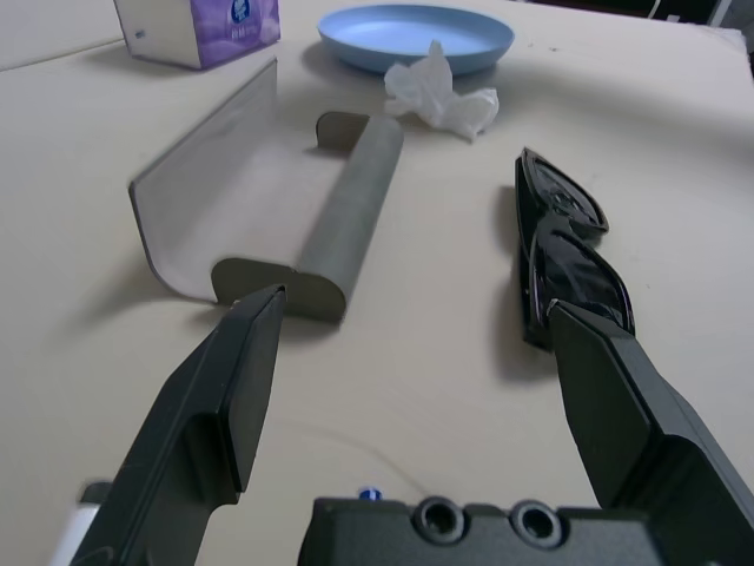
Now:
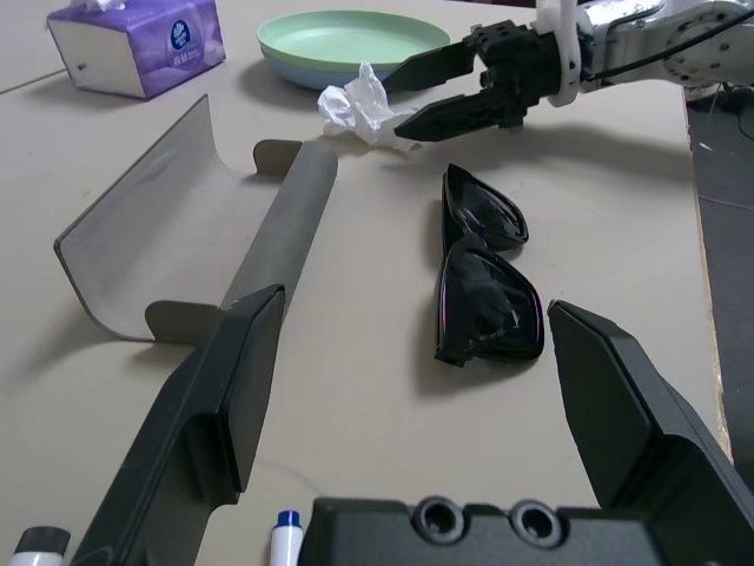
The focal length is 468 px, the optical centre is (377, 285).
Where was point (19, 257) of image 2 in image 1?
[75, 210]
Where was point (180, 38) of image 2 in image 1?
[240, 12]
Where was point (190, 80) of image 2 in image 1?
[245, 56]
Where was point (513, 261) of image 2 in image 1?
[596, 249]
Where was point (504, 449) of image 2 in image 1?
hidden
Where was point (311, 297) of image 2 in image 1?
[380, 271]
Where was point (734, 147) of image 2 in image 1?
out of view
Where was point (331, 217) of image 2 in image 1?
[397, 194]
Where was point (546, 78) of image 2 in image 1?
moved
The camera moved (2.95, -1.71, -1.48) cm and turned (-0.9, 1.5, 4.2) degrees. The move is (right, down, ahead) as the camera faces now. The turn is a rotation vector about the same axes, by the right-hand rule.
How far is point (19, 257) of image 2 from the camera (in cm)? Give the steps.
Match in image 1: (75, 210)
Lens distortion: small
Corrected for the turn = (75, 210) rotated by (0.9, -1.5, -4.2) degrees = (52, 224)
Shift in x = 52 - 19 = 33 px
Pixels from centre = 52 - 377 = -325 px
Depth = (focal length * move right - pixels from centre * move ahead) / shift = (468 * 2.95 - (-325) * (-1.48)) / 33 = (1380.6 - 481) / 33 = 899.6 / 33 = 27.3 cm
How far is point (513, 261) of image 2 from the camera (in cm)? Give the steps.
Match in image 1: (596, 249)
Lens distortion: small
Corrected for the turn = (596, 249) rotated by (0.9, -1.5, -4.2) degrees = (578, 227)
Shift in x = 578 - 513 = 65 px
Pixels from centre = 578 - 377 = 201 px
Depth = (focal length * move right - pixels from centre * move ahead) / shift = (468 * 2.95 - 201 * (-1.48)) / 65 = (1380.6 - (-297.48)) / 65 = 1678.08 / 65 = 25.8 cm
